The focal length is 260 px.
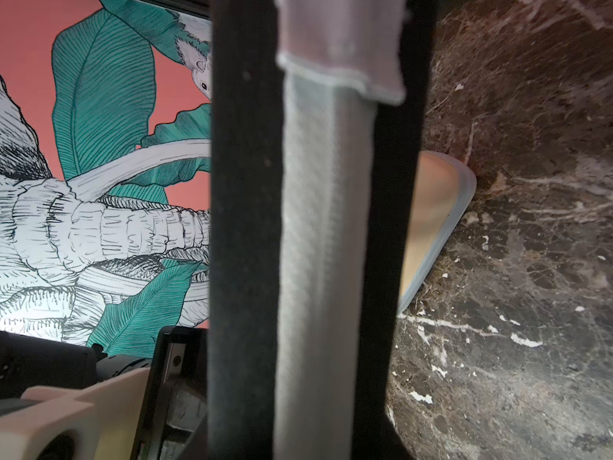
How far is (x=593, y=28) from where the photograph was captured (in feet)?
0.609

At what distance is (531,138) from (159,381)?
31.6cm

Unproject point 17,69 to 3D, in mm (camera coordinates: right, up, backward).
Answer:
(-558, 288, -470)

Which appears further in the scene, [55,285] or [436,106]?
[55,285]

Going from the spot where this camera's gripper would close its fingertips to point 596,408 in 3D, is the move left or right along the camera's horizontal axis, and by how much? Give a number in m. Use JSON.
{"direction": "right", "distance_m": 0.188}

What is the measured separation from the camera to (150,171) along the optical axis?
0.582 meters

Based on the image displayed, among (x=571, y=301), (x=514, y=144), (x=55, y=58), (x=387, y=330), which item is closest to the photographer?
(x=387, y=330)

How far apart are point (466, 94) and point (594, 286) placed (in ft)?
0.591

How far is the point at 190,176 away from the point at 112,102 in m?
0.208

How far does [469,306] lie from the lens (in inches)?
9.99

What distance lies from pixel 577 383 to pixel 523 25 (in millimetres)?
253

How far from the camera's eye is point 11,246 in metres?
0.490

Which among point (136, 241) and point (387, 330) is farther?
point (136, 241)

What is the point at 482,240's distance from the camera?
0.245m

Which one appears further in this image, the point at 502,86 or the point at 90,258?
the point at 90,258

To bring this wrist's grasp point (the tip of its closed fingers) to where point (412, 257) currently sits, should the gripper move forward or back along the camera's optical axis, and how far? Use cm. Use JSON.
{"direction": "forward", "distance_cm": 17.6}

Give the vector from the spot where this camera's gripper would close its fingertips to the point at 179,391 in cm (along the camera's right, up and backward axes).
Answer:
(-7.6, -3.7, -5.5)

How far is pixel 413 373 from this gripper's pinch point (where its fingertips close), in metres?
0.273

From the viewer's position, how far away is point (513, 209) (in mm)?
223

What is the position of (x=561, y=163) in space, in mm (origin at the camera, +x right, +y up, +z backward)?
(181, 44, -197)

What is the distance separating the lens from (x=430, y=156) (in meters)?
0.253

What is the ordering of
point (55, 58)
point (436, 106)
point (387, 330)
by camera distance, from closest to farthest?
point (387, 330)
point (436, 106)
point (55, 58)

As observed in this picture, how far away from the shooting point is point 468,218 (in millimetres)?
258

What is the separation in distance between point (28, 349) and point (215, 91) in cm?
21.3

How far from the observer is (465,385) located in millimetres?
254

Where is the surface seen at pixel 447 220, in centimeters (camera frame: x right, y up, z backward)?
(12.8, 0.8, -24.5)

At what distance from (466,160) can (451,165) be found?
36mm
